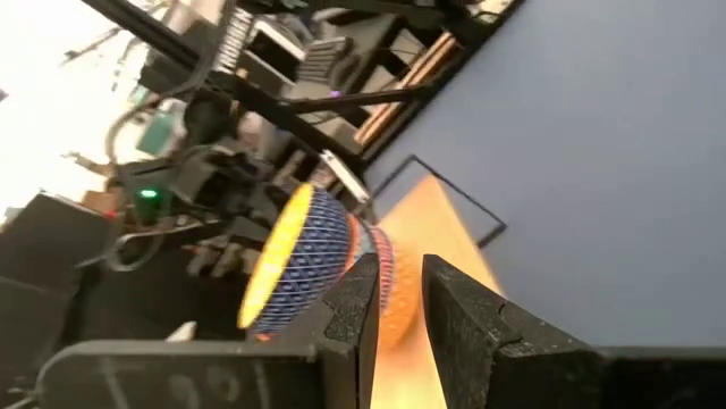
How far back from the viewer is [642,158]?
378mm

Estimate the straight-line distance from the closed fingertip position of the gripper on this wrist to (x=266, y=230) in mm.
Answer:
306

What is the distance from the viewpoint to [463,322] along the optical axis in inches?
3.11

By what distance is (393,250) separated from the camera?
0.921ft

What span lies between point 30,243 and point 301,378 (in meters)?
2.32

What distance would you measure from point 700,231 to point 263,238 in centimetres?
40.6

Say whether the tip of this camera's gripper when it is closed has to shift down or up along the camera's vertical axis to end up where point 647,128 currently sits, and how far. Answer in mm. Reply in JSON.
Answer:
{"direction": "up", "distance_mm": 101}

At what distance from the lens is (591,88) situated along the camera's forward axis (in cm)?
46.7

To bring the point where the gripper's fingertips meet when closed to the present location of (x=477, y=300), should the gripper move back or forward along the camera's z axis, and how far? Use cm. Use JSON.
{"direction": "back", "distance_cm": 3.5}

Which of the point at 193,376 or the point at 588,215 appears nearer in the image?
the point at 193,376

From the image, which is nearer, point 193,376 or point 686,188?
point 193,376

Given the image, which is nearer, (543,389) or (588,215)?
(543,389)

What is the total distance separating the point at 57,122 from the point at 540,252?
317.8cm

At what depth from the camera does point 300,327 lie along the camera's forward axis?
65 millimetres

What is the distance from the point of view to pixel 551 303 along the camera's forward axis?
1.275 ft

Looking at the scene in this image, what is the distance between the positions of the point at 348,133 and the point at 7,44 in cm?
273.5

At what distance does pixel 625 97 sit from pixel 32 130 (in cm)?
331.3

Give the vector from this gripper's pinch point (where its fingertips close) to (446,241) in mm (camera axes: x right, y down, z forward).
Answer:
(62, 13, 225)

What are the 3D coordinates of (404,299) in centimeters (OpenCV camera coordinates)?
(2.7, 6.8, 27.0)

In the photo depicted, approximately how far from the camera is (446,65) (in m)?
0.77

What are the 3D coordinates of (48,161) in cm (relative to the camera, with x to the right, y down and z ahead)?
(-224.6, -31.3, 254.8)

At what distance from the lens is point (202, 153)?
1.254ft

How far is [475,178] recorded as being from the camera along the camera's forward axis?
22.37 inches

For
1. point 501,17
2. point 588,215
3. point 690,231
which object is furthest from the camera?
point 501,17

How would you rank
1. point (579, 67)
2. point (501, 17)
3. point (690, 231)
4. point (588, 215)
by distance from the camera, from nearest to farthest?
point (690, 231), point (588, 215), point (579, 67), point (501, 17)

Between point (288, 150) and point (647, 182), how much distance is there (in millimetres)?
374

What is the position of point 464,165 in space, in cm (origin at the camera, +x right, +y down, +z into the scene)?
(16.0, -6.8, 60.4)
